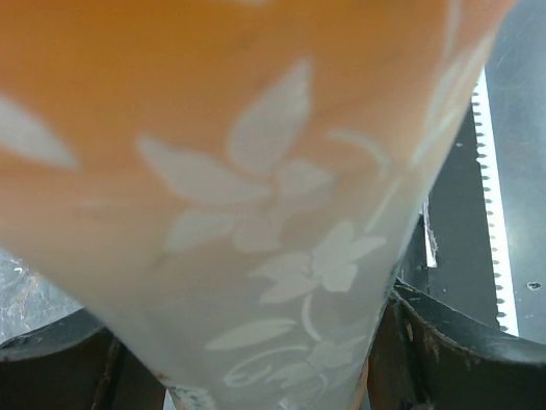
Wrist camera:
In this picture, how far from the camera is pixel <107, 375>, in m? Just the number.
0.080

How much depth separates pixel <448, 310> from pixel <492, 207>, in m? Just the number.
0.261

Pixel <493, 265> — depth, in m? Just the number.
0.340

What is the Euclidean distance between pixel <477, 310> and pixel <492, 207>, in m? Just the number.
0.092

